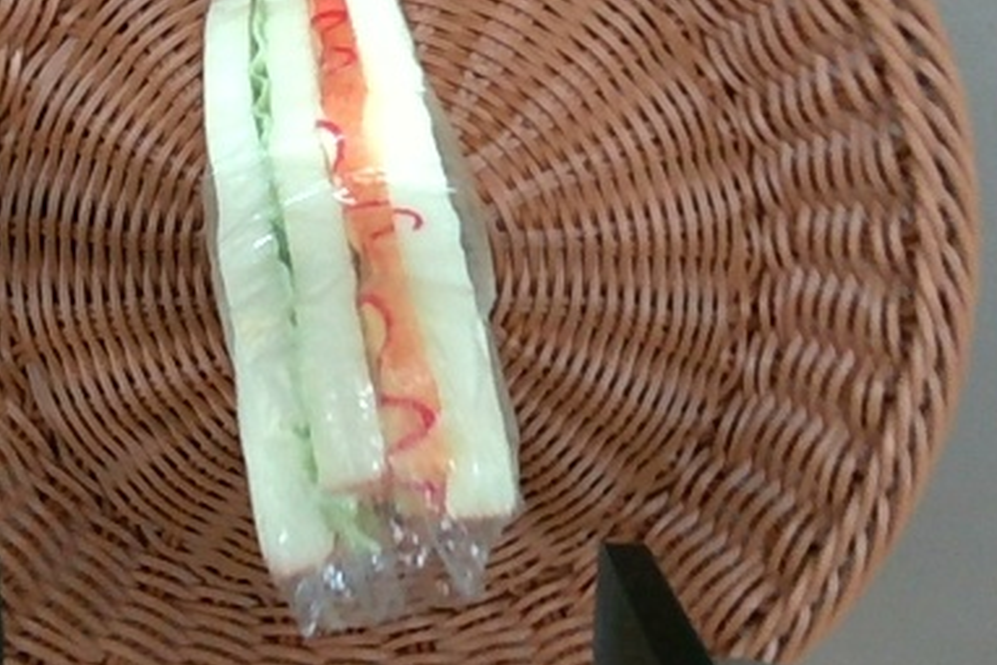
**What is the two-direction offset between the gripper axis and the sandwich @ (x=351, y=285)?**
Right by 0.7 centimeters, up by 3.7 centimeters

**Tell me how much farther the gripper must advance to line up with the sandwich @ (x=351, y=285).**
Around 3.8 centimeters

